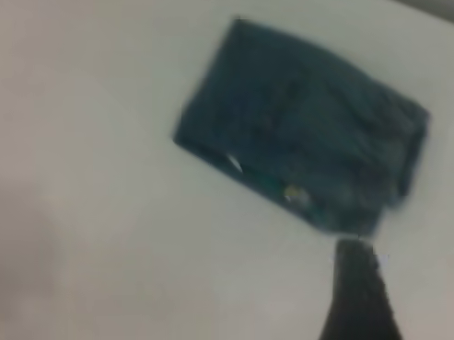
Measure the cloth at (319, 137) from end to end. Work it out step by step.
True size: about 26.9 cm
Edges: (208, 73), (408, 189)
Size in the image = sqrt((408 - 208)^2 + (189 - 73)^2) = 231 px
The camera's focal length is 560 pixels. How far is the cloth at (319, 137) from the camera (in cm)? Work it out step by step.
Distance = focal length * true size / size in the image = 560 * 26.9 / 231 = 65.2 cm
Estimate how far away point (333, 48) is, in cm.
70.2
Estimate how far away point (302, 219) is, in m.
0.62
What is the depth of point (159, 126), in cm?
66.5
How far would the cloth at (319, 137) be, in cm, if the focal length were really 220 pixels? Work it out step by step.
Distance = focal length * true size / size in the image = 220 * 26.9 / 231 = 25.6 cm
